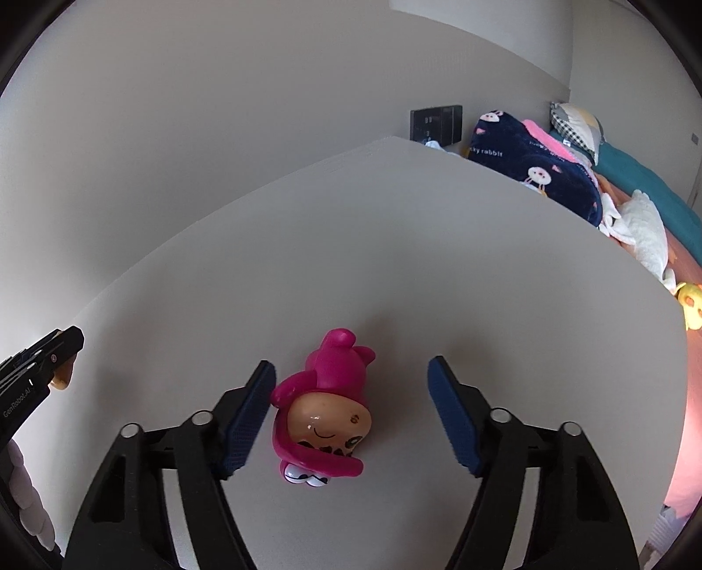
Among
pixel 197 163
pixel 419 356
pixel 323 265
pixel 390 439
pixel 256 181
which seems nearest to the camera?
pixel 390 439

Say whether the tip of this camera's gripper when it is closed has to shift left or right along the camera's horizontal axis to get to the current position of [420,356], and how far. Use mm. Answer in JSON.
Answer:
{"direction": "right", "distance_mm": 36}

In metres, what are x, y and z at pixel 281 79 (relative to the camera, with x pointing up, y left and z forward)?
(0.229, 0.074, 0.211)

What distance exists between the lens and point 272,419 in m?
0.124

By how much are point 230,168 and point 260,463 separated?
0.879 ft

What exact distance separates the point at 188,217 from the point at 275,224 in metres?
0.106

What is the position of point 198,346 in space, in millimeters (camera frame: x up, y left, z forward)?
(-33, 100, 153)

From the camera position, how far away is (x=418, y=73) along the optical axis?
12.38 inches

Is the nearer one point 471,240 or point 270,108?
point 471,240

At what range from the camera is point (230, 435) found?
0.066 meters

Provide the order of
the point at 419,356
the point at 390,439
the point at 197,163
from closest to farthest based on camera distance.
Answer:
the point at 390,439 → the point at 419,356 → the point at 197,163

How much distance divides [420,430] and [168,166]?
0.292 m

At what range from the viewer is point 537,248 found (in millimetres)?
189

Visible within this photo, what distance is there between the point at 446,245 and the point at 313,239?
0.104 meters

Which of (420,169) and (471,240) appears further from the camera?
(420,169)

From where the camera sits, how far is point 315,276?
7.26 inches

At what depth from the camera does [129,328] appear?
164 millimetres

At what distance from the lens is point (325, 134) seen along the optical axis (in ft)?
0.968

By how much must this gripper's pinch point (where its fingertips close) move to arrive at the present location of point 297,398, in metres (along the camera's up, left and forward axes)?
(-0.003, 0.022, -0.033)

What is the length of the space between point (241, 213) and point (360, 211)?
0.120 meters

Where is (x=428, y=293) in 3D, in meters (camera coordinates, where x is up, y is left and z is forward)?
(0.001, -0.049, 0.168)

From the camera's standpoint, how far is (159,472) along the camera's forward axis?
0.054 m

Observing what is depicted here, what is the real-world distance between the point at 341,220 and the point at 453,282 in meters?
0.108

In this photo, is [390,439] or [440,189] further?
[440,189]

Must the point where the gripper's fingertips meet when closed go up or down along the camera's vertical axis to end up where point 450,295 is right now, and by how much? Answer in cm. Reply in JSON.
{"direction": "up", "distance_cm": 3.6}

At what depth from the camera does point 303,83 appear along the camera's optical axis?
0.230 meters

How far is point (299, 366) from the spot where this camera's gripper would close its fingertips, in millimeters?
32
